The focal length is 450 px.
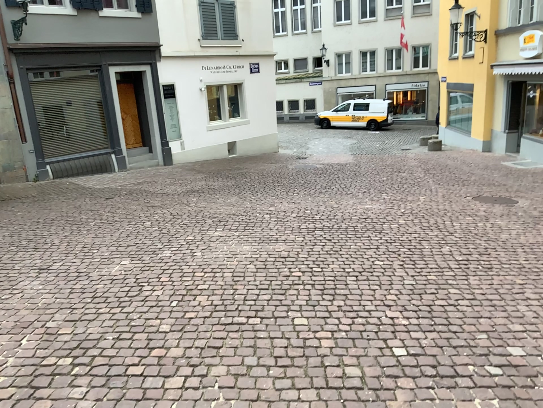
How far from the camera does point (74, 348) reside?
292 centimetres

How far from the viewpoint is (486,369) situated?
8.52 ft

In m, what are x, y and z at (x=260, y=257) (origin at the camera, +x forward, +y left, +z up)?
(4.83, 0.06, -0.57)

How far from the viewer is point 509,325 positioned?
313 centimetres

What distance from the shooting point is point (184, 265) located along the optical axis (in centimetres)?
461

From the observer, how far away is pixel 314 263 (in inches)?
179

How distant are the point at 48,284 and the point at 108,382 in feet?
6.59

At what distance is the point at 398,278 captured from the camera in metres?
4.07

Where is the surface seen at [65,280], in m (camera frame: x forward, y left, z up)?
(4.26, 1.91, -0.72)

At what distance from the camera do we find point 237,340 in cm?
300

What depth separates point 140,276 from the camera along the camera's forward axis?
4.30 m

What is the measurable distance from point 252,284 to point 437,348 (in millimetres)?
1687

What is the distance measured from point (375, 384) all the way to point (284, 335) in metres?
0.75

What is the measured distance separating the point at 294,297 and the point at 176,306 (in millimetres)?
960

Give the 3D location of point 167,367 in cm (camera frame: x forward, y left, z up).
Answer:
(267, 59, -97)

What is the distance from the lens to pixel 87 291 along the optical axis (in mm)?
3947

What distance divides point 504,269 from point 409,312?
146 cm

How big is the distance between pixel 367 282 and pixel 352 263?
21.0 inches
